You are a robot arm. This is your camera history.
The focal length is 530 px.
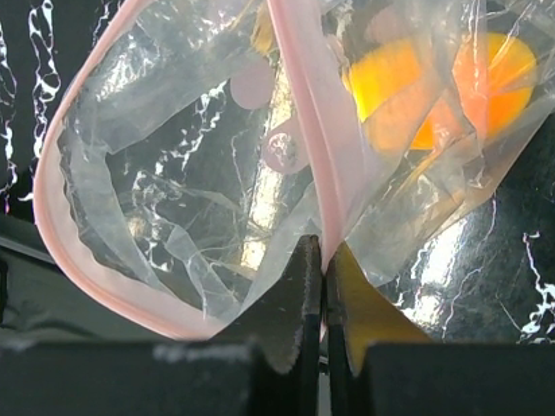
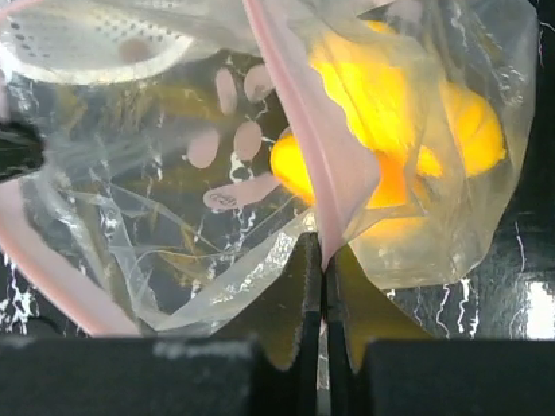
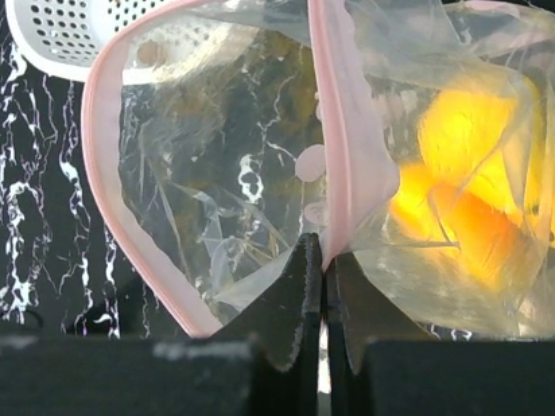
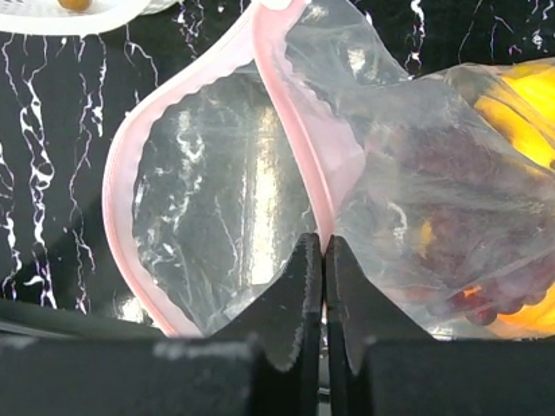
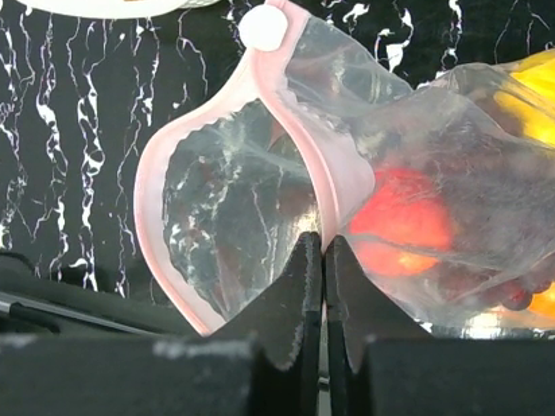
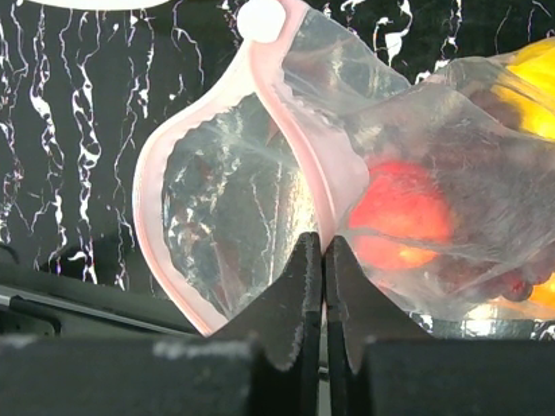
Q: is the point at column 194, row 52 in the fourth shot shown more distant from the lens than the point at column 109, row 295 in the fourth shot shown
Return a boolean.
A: false
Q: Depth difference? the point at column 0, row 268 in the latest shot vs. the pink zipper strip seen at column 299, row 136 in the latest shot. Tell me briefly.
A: Looks like 46.1 cm.
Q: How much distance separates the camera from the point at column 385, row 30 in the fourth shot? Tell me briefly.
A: Close to 39.2 cm.
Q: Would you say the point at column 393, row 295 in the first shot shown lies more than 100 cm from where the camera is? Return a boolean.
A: false
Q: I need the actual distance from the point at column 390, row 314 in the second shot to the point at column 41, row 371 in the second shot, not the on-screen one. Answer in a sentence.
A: I get 6.4 cm.
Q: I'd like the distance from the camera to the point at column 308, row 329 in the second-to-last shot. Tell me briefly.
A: Maybe 8.6 cm.
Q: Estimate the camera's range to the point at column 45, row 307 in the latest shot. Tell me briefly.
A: Around 59.4 cm.
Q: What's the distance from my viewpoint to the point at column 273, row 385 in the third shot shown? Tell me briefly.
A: 4.5 cm, roughly.
